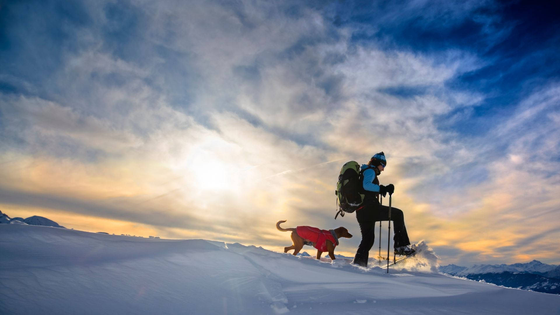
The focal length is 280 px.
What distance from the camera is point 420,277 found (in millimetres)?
5004

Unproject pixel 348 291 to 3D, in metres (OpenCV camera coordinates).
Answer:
(0.88, 1.70, 3.54)

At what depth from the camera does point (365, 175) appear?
691cm

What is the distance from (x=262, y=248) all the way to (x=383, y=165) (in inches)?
154

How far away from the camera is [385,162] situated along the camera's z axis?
739 centimetres

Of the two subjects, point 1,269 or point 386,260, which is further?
point 386,260

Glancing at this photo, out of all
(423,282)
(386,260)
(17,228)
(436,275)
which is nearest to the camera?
(17,228)

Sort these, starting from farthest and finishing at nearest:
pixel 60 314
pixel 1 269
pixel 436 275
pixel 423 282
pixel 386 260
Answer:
pixel 386 260 > pixel 436 275 > pixel 423 282 > pixel 1 269 > pixel 60 314

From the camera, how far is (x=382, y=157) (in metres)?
7.41

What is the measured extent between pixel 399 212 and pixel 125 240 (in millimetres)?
5843

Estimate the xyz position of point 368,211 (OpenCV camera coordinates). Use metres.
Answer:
(2.19, 1.34, 6.89)

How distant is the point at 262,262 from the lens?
4648 mm

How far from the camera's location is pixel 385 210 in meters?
6.82

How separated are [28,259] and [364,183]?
615 centimetres

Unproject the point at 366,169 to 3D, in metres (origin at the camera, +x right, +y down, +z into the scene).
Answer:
(2.17, 0.30, 6.97)

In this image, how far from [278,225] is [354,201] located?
2.78m

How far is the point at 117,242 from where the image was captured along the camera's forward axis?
4012 millimetres

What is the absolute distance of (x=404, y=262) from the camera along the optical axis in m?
6.71

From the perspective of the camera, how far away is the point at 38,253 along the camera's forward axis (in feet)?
10.0

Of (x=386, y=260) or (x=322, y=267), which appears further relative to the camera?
(x=386, y=260)

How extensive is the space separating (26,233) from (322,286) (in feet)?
12.8

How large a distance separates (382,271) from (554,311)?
118 inches

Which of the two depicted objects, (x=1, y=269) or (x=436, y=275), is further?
(x=436, y=275)
